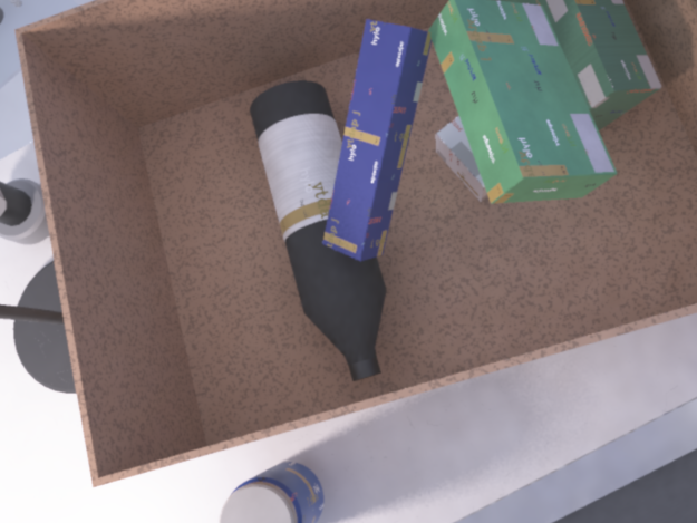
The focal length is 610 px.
Does the jar @ column 270, row 514 lie beyond 120 cm of the camera? True or false?

false

How far from the camera would you say the box @ column 376, row 137 is (cm)? Leave out the unit.

51.7

Is the spot at column 244, row 452 in excess of 130 cm from the lens? True or false?

false

Say how far the spot at column 307, row 103 is from the jar @ column 270, row 514. [cm] Leave out the unit.

39.5

Give me the range from the camera to the spot at column 570, row 413. [cm] Leave out the unit.

62.2

Quick one: depth of the spot at column 393, row 293 (cm)? Leave out the unit.

66.7

